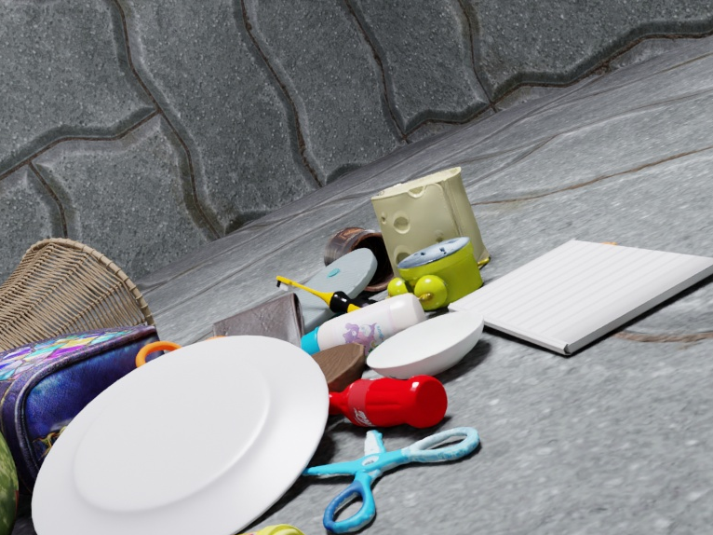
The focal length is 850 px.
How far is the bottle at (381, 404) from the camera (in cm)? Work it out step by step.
Edges: (328, 401), (448, 401)
Real span ≈ 8.8 cm
Span in pixels = 448 - 328 = 120 px
Distance from the camera = focal length * real span / span in pixels = 850 * 8.8 / 120 = 62.3 cm
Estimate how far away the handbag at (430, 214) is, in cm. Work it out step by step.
Edges: (450, 168), (482, 267)
Real span ≈ 12.1 cm
Span in pixels = sqrt((482 - 450)^2 + (267 - 168)^2) = 104 px
Distance from the camera = focal length * real span / span in pixels = 850 * 12.1 / 104 = 98.9 cm
